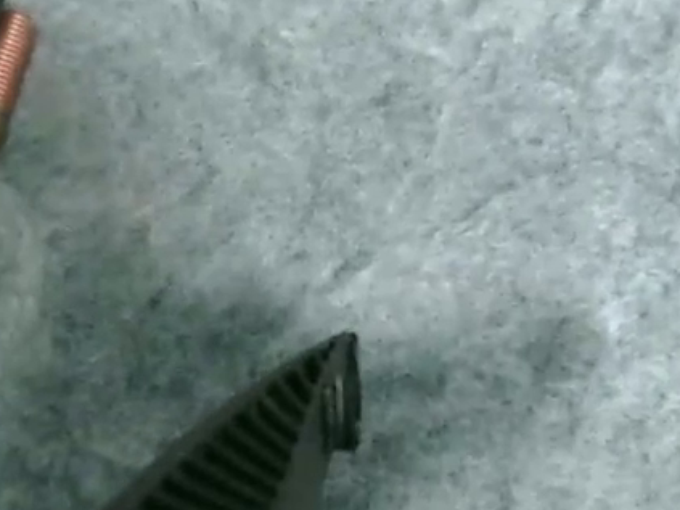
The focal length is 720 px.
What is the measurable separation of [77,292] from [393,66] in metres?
0.09

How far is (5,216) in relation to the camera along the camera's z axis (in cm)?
17.4

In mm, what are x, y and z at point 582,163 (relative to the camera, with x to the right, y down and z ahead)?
(54, -20, 157)

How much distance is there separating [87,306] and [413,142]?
80 millimetres

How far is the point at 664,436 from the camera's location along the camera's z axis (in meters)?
0.14

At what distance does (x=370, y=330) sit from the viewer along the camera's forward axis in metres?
0.15

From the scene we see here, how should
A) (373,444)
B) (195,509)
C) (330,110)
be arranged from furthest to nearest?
(330,110), (373,444), (195,509)

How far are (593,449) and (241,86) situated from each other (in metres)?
0.11

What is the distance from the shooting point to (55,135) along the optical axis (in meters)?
0.18

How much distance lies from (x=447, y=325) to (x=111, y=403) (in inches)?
2.83

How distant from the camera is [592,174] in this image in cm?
15.6

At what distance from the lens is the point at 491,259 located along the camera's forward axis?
0.15 metres

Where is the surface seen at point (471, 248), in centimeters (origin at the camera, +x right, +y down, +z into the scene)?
(2.9, -0.1, 15.6)

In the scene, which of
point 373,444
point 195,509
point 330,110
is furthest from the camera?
point 330,110

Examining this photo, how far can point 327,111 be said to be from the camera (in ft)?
0.56

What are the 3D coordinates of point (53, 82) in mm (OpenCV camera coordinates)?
(-69, -42, 183)

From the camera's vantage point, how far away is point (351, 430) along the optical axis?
12.0 centimetres

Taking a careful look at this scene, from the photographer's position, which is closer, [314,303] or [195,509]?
[195,509]

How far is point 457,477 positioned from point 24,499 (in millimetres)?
87

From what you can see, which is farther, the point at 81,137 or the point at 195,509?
the point at 81,137

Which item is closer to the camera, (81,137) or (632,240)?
(632,240)

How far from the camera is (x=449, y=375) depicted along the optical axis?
15.1 cm

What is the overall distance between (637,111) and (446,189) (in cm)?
4.8
